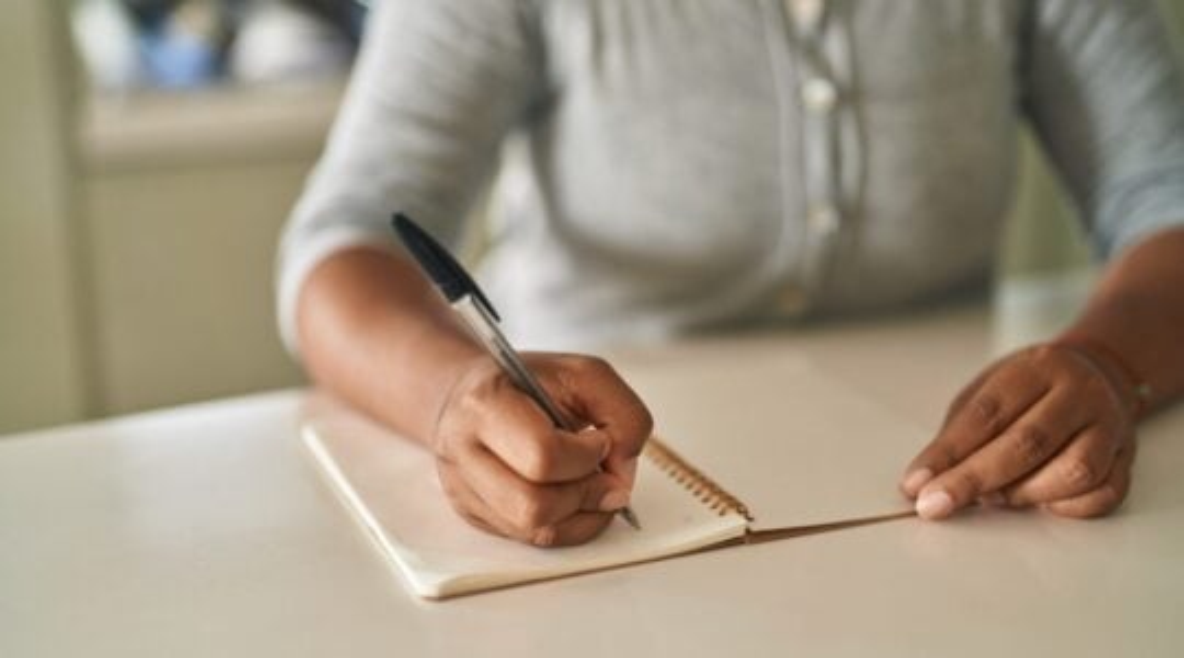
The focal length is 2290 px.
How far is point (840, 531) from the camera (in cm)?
83.2
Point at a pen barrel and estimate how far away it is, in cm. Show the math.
Pixel: (509, 358)
Endpoints: (459, 299), (568, 430)
Apparent span = sqrt((568 - 459)**2 + (430 - 299)**2) = 170 px
True span ~ 6.2 cm
Distance = focal length * true span / apparent span = 2290 * 6.2 / 170 = 83.5 cm
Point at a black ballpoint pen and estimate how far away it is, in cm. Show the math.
Pixel: (481, 321)
Endpoints: (397, 213), (639, 529)
Apparent span = sqrt((639 - 397)**2 + (529 - 213)**2) = 398 px
True span ~ 14.4 cm
Distance = focal length * true span / apparent span = 2290 * 14.4 / 398 = 82.9 cm
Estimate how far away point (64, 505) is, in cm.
87.9
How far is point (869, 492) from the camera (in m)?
0.861
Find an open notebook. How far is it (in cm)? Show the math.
Pixel: (680, 485)
Endpoints: (351, 512), (926, 437)
Apparent span = sqrt((926 - 351)**2 + (512 - 437)**2) = 580 px
True span ~ 22.3 cm
Distance = focal length * true span / apparent span = 2290 * 22.3 / 580 = 88.0 cm
